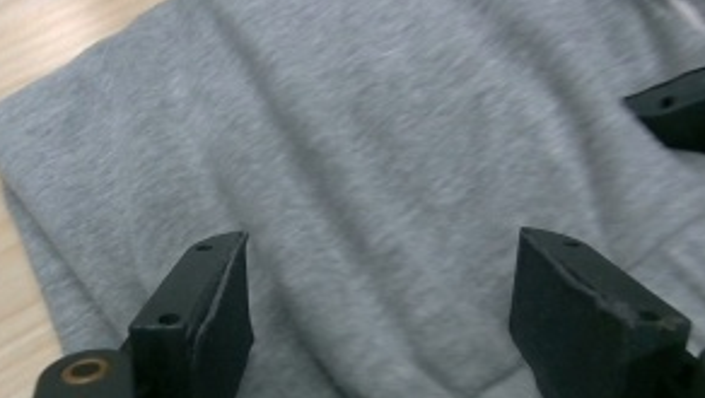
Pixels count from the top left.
The spot at (235, 288) sits 8.6 cm from the camera.
The spot at (322, 92) sits 13.4 cm from the camera.
The spot at (421, 230) sits 10.9 cm from the camera.
The spot at (590, 63) sits 13.4 cm from the camera.
The spot at (385, 162) sits 12.1 cm from the camera.
The spot at (49, 240) sits 12.5 cm from the camera.
From the look of it, the spot at (561, 300) is 8.0 cm from the camera.
